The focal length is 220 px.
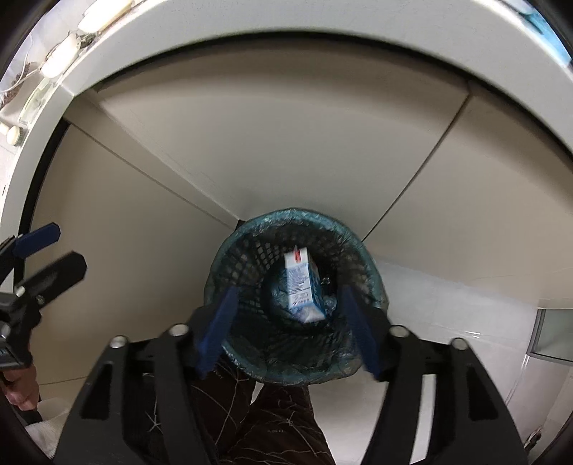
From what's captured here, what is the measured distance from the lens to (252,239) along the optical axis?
37.4 centimetres

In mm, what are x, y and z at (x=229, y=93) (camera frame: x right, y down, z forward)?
(-53, -119, 156)

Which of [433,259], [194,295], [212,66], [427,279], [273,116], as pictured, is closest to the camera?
[212,66]

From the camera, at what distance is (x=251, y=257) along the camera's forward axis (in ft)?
1.328

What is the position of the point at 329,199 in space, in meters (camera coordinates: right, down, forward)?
(0.057, -0.052, 0.330)

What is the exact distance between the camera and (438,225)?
0.879 feet

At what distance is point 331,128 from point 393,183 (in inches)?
3.77

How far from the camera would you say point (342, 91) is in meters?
0.125

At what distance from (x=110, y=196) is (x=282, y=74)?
0.354 metres

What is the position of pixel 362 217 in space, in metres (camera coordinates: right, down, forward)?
(0.119, -0.026, 0.360)

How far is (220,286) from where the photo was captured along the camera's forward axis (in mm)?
355

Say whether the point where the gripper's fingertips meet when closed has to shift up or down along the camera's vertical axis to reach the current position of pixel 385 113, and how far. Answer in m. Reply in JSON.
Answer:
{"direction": "up", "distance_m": 0.121}

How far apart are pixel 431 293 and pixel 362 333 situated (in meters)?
0.856

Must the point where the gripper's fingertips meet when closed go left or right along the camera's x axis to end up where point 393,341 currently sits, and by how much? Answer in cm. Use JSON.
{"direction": "right", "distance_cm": 3.7}

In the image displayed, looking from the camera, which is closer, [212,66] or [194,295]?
[212,66]

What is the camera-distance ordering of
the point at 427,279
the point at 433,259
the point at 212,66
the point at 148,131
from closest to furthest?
the point at 212,66 → the point at 148,131 → the point at 433,259 → the point at 427,279

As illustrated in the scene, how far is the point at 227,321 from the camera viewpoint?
94mm

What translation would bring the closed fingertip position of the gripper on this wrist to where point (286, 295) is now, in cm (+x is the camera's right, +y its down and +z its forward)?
(-1.5, 11.4, 39.1)

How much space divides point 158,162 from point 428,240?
0.539 metres

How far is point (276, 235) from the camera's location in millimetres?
388

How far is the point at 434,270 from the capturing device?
1.815ft

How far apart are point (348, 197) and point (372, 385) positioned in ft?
2.717

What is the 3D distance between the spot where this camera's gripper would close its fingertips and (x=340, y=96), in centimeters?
13.5

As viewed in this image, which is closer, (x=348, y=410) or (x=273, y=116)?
(x=273, y=116)

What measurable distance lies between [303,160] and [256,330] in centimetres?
33.6

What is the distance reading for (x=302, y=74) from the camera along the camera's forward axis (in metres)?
0.120
